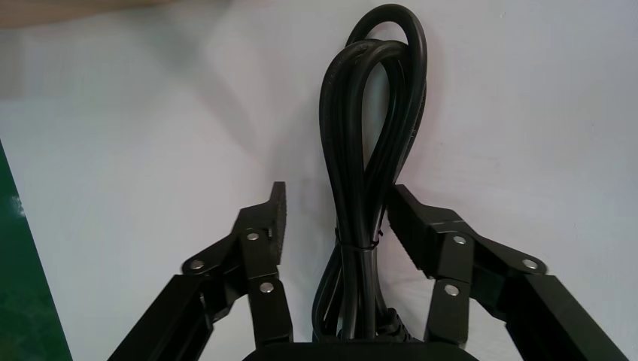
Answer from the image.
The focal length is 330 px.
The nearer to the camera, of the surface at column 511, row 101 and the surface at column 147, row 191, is the surface at column 511, row 101.
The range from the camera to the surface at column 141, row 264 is 0.249 m.
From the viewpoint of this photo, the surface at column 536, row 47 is 0.142 m away.
